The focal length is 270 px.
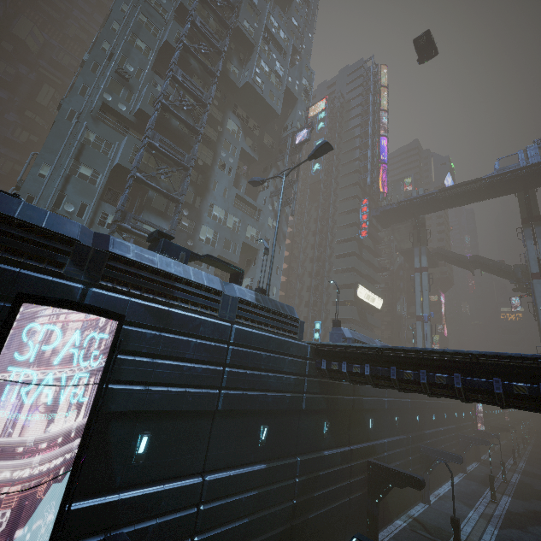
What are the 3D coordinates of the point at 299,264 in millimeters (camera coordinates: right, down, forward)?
(5675, -1178, 53484)

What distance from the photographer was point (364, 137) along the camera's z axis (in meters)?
59.4

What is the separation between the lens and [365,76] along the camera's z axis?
6475cm

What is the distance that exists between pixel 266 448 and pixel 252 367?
412 centimetres

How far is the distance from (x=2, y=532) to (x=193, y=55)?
1403 inches

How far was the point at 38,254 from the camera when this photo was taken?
8092 millimetres

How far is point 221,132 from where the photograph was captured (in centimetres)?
3285

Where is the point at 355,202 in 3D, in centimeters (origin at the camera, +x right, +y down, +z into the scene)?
(1618, -1292, 5240)

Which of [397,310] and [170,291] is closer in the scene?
[170,291]

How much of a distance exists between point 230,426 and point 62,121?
28.0 meters

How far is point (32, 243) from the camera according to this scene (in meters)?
8.17

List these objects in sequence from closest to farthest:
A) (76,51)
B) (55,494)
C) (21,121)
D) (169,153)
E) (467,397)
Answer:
(55,494) < (467,397) < (169,153) < (21,121) < (76,51)

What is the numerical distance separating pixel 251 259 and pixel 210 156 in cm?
1307

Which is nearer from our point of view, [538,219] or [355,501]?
[355,501]

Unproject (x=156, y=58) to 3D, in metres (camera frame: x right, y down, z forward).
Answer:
(-12.00, -22.37, 28.94)

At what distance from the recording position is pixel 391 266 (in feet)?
214

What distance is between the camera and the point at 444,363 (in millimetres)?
12119

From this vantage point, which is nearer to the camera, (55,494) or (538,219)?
(55,494)

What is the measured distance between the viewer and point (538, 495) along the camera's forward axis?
3371 cm

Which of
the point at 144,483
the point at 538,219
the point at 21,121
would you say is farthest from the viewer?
the point at 21,121

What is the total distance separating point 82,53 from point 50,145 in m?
47.5

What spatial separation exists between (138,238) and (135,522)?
18093 mm

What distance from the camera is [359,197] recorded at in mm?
53813
